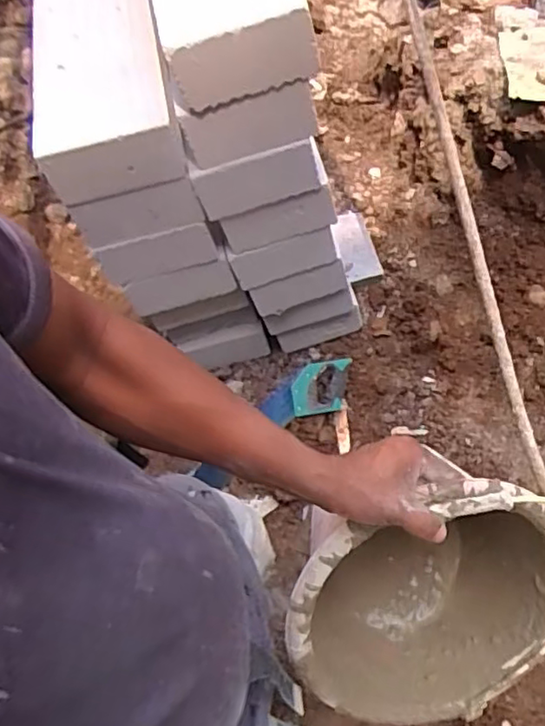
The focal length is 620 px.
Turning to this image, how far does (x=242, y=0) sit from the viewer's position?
1281 mm

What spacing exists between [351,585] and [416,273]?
3.589ft

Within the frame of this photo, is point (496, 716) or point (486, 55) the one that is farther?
point (486, 55)

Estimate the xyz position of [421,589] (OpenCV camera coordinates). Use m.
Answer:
(0.185, 0.279, 0.750)

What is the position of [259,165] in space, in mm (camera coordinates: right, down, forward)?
(-17, -335, 1072)

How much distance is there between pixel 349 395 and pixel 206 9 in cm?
89.9

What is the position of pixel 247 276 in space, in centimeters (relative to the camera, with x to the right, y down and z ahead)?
(-4.6, -17.6, 128.8)

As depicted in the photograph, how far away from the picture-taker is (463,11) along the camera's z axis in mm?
1727

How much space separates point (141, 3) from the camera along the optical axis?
3.954ft

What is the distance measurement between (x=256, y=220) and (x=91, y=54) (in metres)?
0.395

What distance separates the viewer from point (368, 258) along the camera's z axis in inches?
66.56

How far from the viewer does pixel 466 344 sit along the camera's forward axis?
4.938 feet

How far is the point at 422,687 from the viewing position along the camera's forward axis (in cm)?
66.5

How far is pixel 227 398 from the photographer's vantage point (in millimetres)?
505

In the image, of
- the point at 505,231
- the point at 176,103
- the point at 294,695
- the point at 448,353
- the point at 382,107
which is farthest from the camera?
the point at 382,107

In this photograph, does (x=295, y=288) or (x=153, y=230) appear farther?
(x=295, y=288)

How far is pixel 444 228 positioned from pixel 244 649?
1447 millimetres

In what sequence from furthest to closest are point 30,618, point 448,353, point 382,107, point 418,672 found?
point 382,107 > point 448,353 > point 418,672 > point 30,618

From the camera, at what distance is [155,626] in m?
0.357

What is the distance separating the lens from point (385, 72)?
6.880 ft

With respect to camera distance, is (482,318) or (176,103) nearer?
(176,103)

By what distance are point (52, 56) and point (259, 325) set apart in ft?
2.228

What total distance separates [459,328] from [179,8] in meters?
0.976
